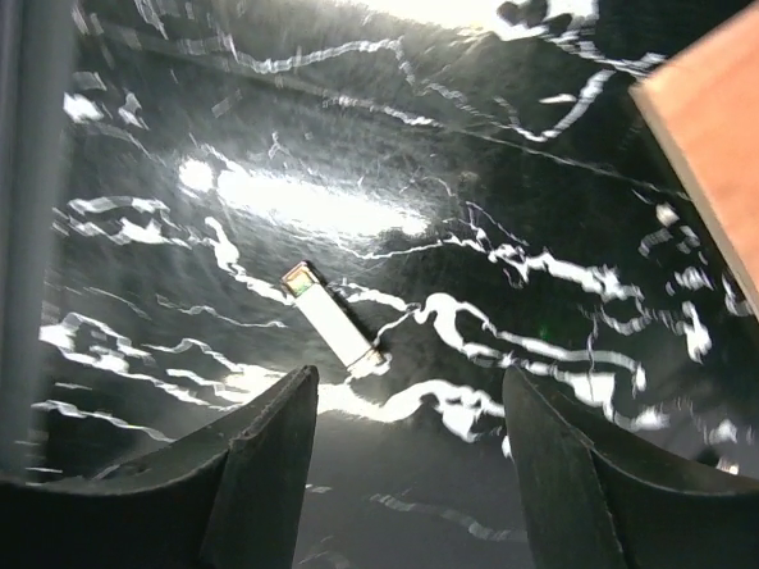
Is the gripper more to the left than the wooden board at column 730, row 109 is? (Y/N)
Y
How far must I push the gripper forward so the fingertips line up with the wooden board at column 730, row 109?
9.6 cm
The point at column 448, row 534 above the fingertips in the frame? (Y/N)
N
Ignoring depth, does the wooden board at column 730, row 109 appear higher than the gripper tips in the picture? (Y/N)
Y
